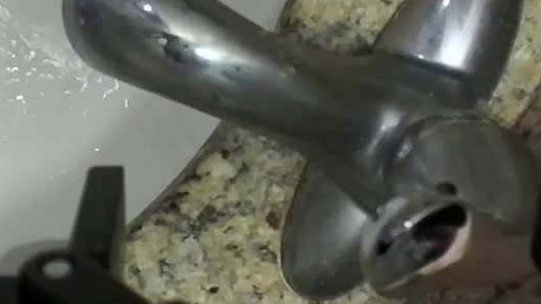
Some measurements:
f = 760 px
point x=3, y=224 camera depth: 31.6 cm.
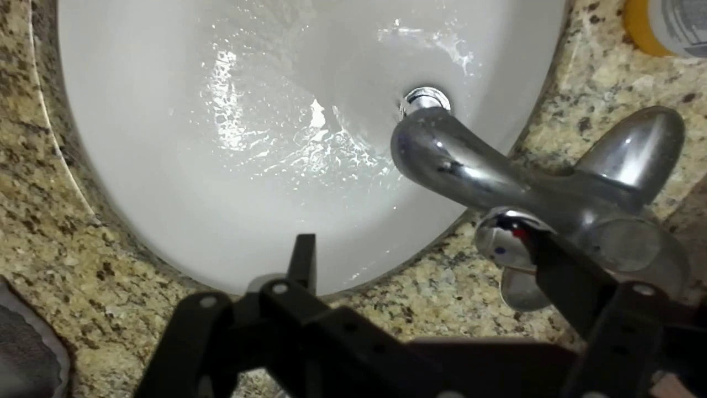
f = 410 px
point x=107, y=171 camera depth: 31.8 cm.
